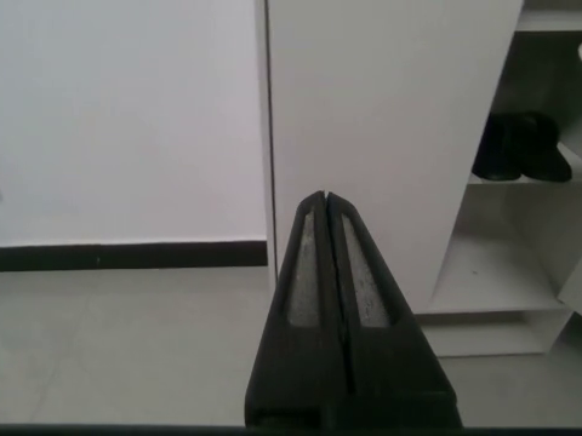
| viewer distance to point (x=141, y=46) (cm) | 59.0 |
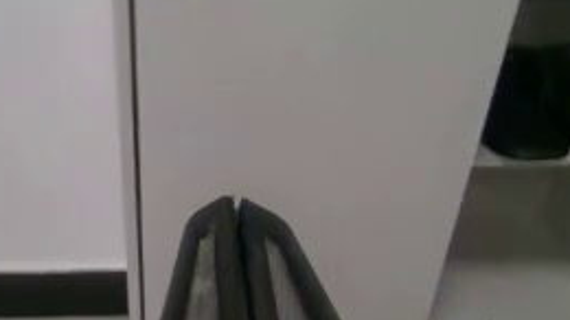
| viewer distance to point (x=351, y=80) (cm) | 45.9 |
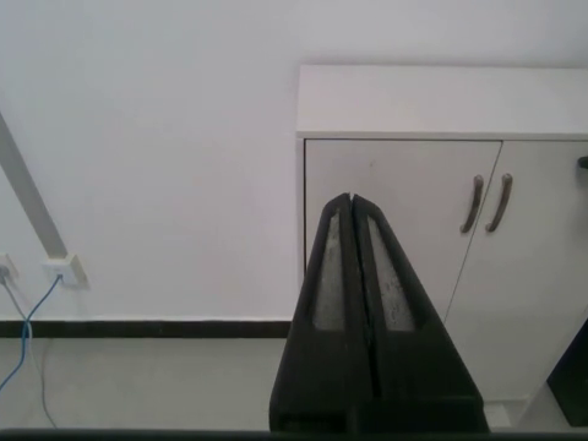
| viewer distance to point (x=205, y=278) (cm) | 94.1 |
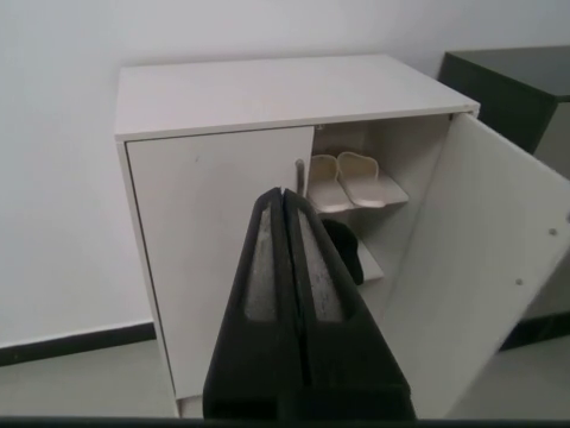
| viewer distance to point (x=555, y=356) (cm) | 121.1 |
